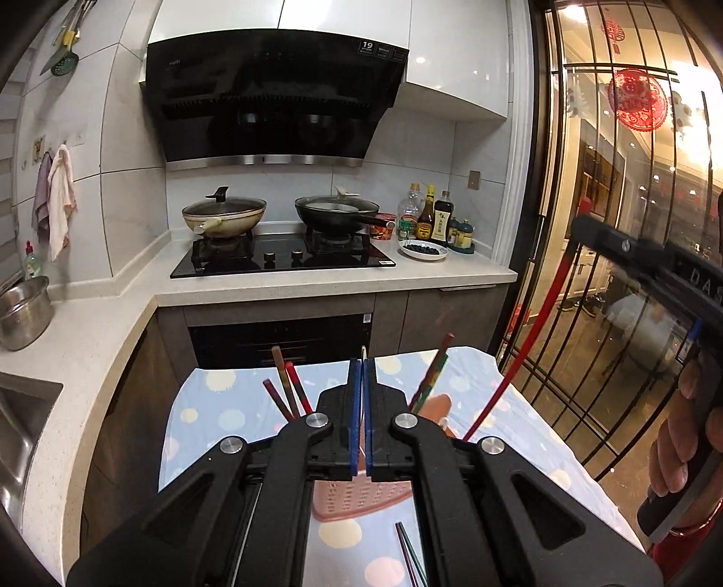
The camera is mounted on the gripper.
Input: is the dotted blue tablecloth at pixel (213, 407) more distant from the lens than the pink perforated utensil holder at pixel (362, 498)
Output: yes
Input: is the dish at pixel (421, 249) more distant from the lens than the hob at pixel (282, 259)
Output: yes
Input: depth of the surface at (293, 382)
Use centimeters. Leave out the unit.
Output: 24.1
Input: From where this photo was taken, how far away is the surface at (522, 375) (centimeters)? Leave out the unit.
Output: 113.8
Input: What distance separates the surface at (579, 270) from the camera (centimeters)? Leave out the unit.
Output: 271.2
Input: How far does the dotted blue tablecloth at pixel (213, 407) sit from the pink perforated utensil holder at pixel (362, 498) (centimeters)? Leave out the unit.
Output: 30.2
